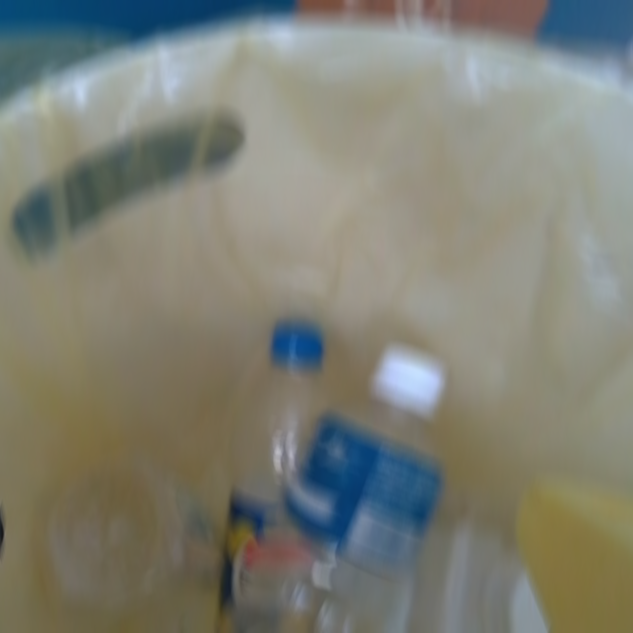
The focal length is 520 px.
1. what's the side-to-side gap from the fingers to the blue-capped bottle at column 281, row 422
Estimate: 0.015 meters to the right.
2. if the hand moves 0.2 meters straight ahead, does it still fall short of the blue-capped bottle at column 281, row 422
No.
